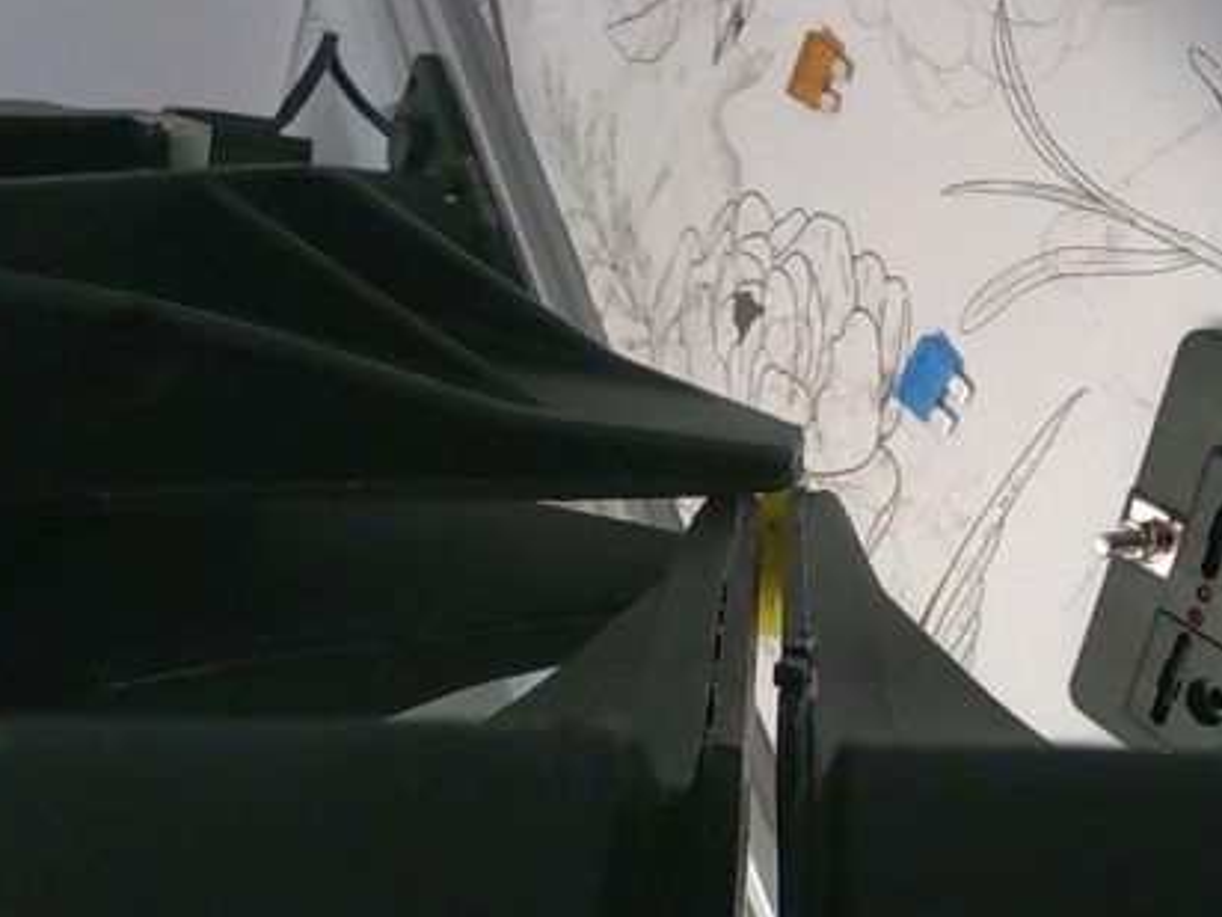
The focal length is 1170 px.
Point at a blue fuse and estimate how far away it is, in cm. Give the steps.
Position in the image: (935, 387)
Opposite edges: (917, 414), (955, 350)
Size in the image = sqrt((955 - 917)**2 + (414 - 350)**2) = 74 px
True size ~ 1.9 cm
Depth = focal length * true size / size in the image = 1170 * 1.9 / 74 = 30.0 cm
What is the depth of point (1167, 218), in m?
0.233
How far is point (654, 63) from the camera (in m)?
0.398
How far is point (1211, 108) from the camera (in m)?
0.225
